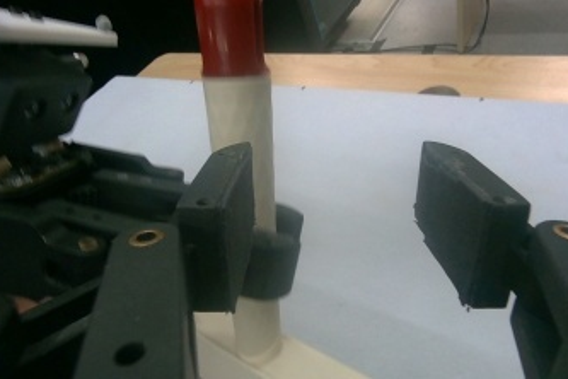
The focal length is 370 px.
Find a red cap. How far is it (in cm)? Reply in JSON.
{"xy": [229, 0], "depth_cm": 10.7}
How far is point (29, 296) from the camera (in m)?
0.107
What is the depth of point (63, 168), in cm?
14.4
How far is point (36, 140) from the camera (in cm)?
14.0
